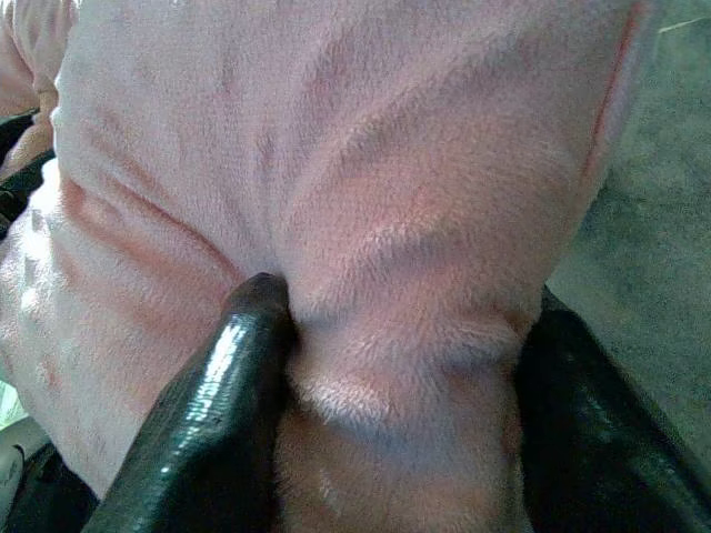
In camera coordinates, pixel (287, 72) has a depth of 77 millimeters.
Out of pixel (198, 234) and pixel (254, 384), closest to the camera is pixel (254, 384).
Pixel (179, 321) lies at roughly 105 millimeters from the camera.
The 3D distance between pixel (287, 72) and pixel (179, 321) comes to 61 millimeters.
Relative to the camera, pixel (549, 234) sits at a depth of 64 millimeters.
The distance from the camera to pixel (431, 512) is 63 millimeters.
In this image, the depth of pixel (553, 37) is roughly 60 millimeters.
